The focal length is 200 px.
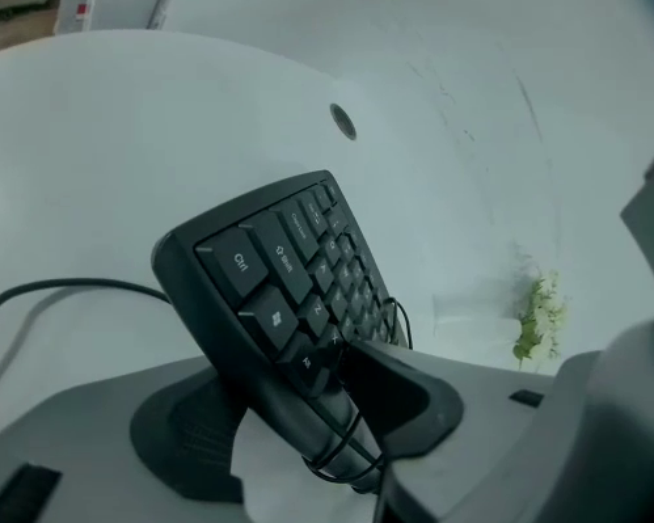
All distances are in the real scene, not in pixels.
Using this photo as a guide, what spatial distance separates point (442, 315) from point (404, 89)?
553mm

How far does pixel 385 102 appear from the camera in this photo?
322 millimetres

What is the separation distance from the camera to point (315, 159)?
20.9cm

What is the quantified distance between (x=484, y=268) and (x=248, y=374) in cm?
52.5

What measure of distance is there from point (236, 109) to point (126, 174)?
11.1cm

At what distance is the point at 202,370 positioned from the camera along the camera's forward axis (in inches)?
2.63

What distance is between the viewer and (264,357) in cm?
6.9

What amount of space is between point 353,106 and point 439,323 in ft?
1.898

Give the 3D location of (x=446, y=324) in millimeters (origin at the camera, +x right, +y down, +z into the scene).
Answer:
(348, 184, 532)

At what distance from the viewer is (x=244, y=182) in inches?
5.21

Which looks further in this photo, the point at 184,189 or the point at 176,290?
the point at 184,189

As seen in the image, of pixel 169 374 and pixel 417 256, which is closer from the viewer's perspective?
pixel 169 374

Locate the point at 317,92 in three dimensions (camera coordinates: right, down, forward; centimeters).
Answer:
(-0.8, -26.3, 24.8)

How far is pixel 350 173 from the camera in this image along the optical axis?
265mm

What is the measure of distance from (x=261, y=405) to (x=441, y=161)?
17.80 inches

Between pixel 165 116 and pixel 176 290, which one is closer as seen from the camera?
pixel 176 290

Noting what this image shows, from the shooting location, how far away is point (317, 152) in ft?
0.708

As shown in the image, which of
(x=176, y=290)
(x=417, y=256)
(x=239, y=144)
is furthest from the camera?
(x=417, y=256)

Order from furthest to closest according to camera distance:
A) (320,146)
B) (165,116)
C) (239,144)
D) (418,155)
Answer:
(418,155)
(320,146)
(239,144)
(165,116)

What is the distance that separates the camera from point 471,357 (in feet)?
1.840

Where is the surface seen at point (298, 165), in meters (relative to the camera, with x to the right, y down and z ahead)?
(-0.028, -0.097, 0.185)

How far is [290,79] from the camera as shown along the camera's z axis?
20.1cm
